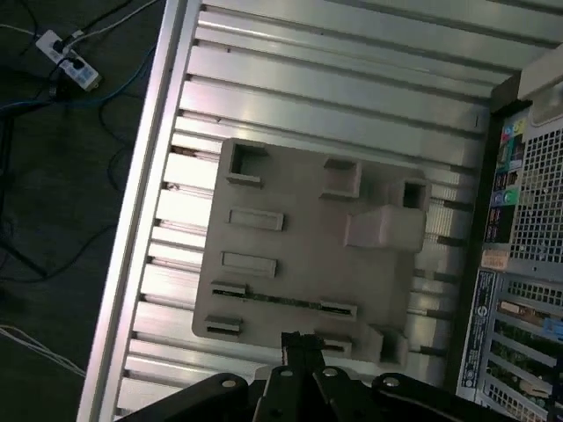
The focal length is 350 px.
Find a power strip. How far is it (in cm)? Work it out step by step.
Position in the image: (67, 64)
Opposite edges: (42, 36), (96, 86)
Span in pixels = √((96 − 42)² + (86 − 36)²) = 74 px
True span ≈ 23.3 cm
Distance = focal length × true span ÷ span in pixels = 350 × 23.3 ÷ 74 = 110.2 cm
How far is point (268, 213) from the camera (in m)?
0.349
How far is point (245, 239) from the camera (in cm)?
35.8
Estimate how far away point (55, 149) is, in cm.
118.1
